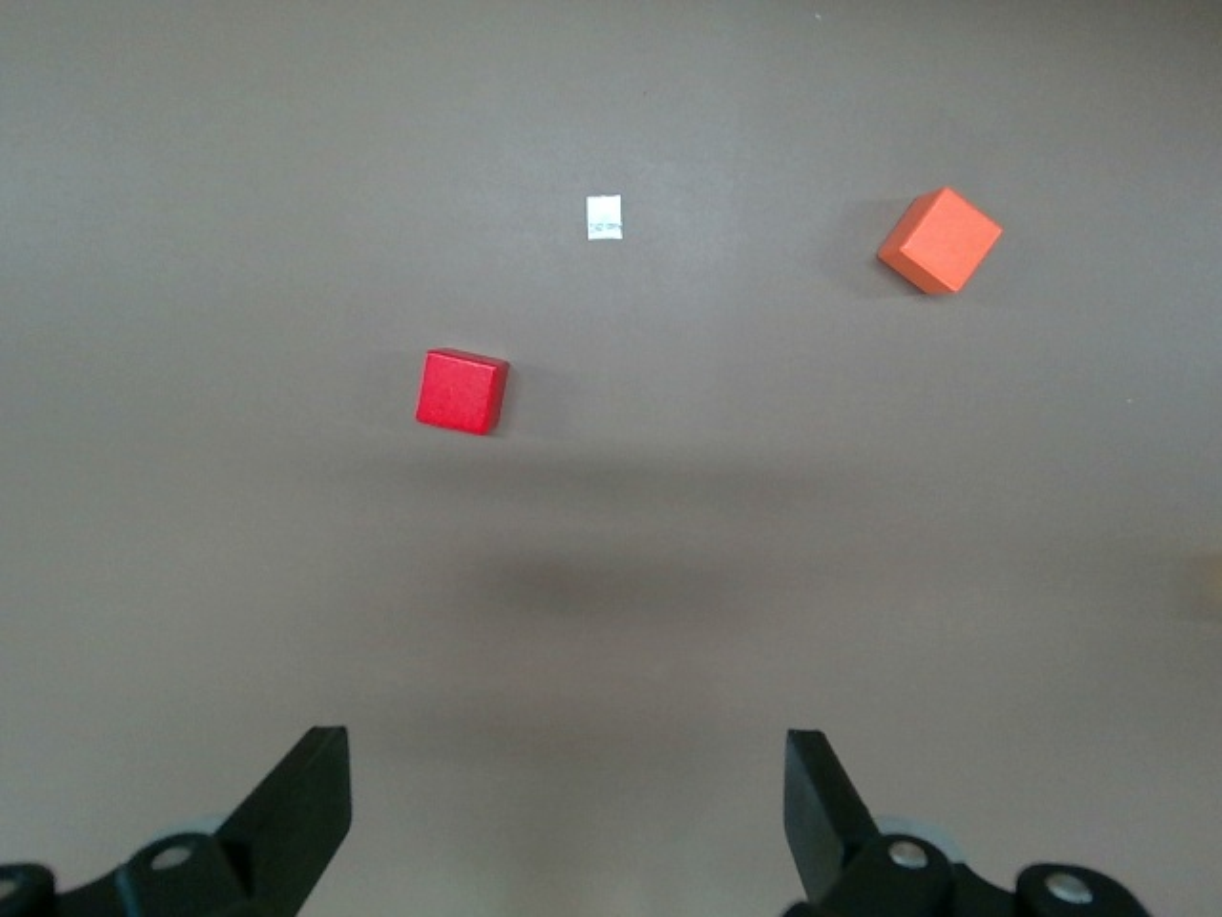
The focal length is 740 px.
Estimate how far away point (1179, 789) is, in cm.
61.7
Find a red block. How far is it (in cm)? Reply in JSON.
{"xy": [464, 383], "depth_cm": 50.4}
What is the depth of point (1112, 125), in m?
0.504
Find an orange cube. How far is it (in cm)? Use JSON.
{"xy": [944, 237], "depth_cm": 47.7}
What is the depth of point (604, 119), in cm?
50.5
